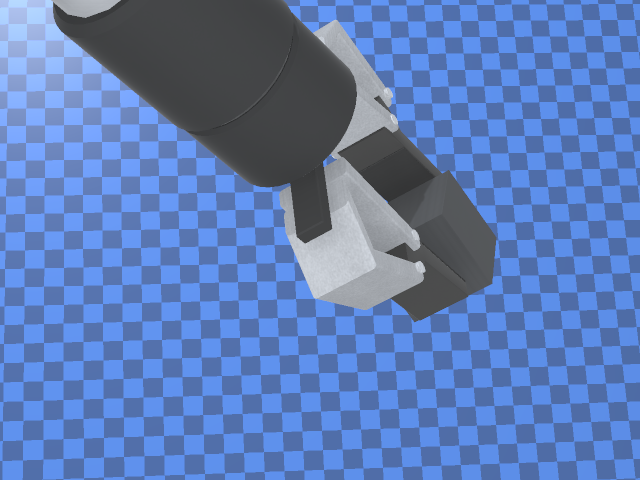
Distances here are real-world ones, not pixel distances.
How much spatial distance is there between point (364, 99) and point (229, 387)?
0.255 m

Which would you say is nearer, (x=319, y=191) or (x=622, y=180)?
(x=319, y=191)

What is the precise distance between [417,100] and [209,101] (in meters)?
0.366

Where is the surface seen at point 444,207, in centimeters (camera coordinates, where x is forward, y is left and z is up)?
(60.5, -4.8, 1.3)

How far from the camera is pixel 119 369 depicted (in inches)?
31.63

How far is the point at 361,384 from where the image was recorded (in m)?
0.812

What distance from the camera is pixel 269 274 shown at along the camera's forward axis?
0.827 meters

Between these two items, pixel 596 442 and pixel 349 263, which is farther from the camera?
pixel 596 442

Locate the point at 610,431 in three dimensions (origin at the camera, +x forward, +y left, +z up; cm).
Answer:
(81.5, -15.1, -10.0)

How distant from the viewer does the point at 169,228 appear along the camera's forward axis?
83.0cm

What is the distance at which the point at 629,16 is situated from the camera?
89.5 cm

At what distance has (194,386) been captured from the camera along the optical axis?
804 mm

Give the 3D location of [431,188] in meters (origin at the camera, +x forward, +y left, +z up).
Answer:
(0.625, -0.045, 0.021)

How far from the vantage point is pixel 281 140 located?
0.533m

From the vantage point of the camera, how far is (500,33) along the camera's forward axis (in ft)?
2.901

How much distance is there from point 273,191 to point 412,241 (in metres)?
0.277

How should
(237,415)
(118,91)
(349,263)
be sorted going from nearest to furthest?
(349,263) → (237,415) → (118,91)

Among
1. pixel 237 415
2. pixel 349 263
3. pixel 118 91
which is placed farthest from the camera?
pixel 118 91

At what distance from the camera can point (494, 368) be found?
0.821m

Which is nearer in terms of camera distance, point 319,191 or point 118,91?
point 319,191

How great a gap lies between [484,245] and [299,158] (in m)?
0.115

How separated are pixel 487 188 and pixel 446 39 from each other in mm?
91

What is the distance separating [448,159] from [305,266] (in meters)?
0.325
